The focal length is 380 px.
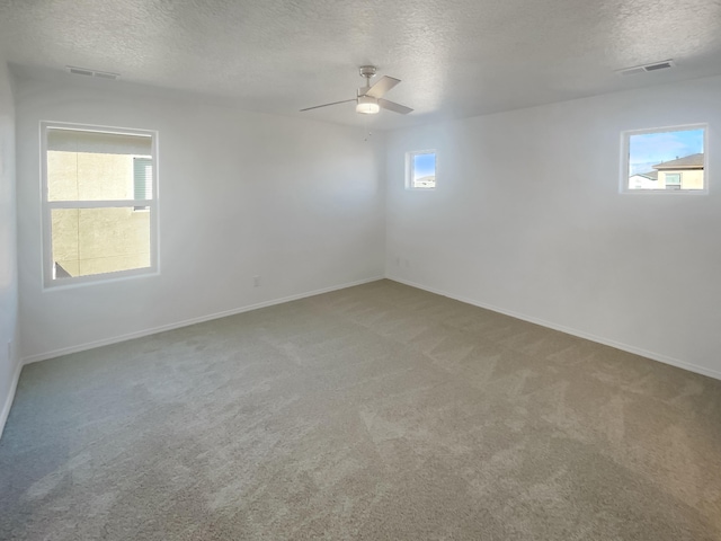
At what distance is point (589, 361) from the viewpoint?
11.5 feet

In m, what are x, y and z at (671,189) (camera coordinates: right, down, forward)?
(2.78, -0.72, 3.39)

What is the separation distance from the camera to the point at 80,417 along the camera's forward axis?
2.59 metres

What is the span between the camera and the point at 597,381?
3121 mm

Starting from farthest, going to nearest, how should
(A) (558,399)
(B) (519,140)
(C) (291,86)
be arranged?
(B) (519,140), (C) (291,86), (A) (558,399)

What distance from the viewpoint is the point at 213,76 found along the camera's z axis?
10.5 feet

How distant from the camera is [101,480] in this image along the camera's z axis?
79.4 inches

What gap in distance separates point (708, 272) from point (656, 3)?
7.69 ft

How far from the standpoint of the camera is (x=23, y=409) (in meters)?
2.66

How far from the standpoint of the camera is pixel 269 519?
179 cm

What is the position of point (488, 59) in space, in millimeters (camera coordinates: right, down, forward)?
(932, -1540, 2771)

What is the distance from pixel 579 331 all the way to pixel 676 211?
1.47 meters

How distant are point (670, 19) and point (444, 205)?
11.2 ft

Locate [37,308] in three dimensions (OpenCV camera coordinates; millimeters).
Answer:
(-2916, 341, 3436)

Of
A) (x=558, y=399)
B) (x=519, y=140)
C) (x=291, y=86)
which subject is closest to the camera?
(x=558, y=399)

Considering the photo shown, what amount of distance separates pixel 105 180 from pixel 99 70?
115 centimetres

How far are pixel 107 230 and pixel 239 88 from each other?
6.44ft

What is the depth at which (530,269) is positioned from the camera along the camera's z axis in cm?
454

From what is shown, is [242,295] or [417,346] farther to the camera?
[242,295]

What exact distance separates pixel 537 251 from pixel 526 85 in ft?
6.11

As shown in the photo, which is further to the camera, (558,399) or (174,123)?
(174,123)

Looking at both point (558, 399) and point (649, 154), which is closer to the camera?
point (558, 399)

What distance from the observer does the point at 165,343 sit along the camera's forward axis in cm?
386
